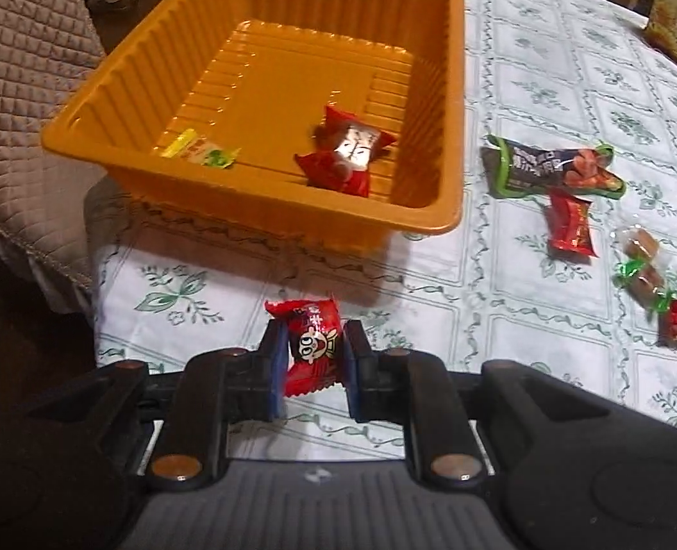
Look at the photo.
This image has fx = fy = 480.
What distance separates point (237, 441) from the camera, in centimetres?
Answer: 20.5 centimetres
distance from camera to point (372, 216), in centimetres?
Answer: 19.8 centimetres
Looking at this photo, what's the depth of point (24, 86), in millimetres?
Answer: 658 millimetres
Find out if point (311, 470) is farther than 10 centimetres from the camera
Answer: no
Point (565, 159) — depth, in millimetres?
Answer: 293 millimetres
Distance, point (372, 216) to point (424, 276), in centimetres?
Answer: 7.7 centimetres
